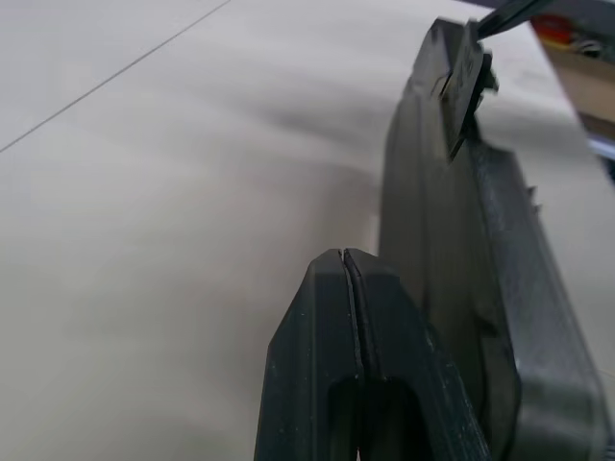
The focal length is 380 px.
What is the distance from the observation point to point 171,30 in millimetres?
326

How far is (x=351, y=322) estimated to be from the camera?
63mm

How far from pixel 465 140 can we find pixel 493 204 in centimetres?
2.8

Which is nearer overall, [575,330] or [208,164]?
[575,330]

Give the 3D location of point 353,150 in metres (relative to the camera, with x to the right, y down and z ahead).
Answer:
(0.030, -0.052, 0.244)

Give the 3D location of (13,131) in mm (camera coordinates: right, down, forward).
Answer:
(-162, -56, 206)

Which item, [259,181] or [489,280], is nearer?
[489,280]

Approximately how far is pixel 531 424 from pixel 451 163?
82 millimetres

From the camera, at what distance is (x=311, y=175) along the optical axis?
219 mm

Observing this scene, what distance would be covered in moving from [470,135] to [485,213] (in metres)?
0.034

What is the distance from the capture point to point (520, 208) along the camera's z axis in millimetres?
107

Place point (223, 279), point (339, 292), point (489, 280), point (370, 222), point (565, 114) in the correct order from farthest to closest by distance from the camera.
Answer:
point (565, 114)
point (370, 222)
point (223, 279)
point (489, 280)
point (339, 292)

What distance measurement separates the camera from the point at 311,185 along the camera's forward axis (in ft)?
0.701

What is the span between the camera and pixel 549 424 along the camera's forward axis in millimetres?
71

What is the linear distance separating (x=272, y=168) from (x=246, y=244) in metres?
0.058

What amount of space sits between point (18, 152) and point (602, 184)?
1.272 ft

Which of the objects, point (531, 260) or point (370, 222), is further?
point (370, 222)

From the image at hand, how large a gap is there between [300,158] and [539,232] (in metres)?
0.149

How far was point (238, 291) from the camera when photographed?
6.33 inches

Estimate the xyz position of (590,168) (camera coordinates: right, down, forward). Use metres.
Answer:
(0.227, -0.051, 0.299)

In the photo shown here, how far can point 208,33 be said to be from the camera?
334mm

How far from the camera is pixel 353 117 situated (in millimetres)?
272

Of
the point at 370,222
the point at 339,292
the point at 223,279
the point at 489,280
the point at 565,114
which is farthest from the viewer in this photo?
the point at 565,114
